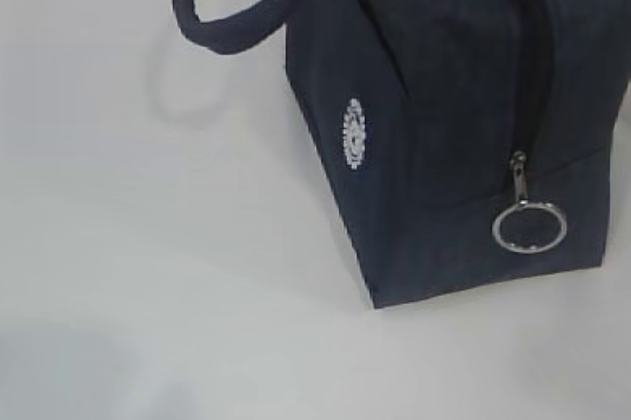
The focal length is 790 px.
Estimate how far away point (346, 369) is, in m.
0.41
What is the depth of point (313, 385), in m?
0.41
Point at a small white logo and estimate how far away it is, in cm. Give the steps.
Pixel: (354, 134)
Edges: (354, 99), (354, 168)
Size in the image = 168 − 99 = 69 px
Real size ≈ 3.7 cm
Depth = focal length × real size / size in the image = 790 × 3.7 / 69 = 42.4 cm
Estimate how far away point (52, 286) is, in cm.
48.4
